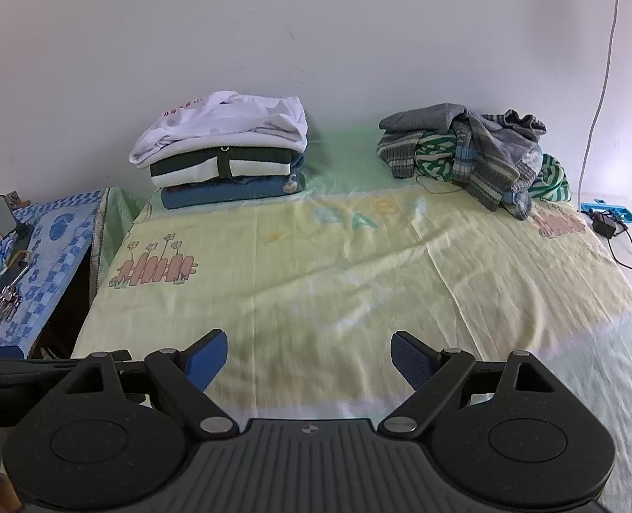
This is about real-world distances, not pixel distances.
<question>How far is point (165, 389) located from point (178, 283)?</question>
<answer>31.6 cm</answer>
<question>How far is point (114, 372) located from point (556, 102)?</question>
<answer>92.7 cm</answer>
<question>How far is point (98, 227) located from point (70, 319)?</question>
<answer>19.0 cm</answer>
<question>Distance to point (98, 227) exceeds distance to point (114, 372) by how much?</question>
<answer>43.9 cm</answer>
<question>How far does the camera sit from point (178, 283)?</question>
<answer>35.5 cm</answer>
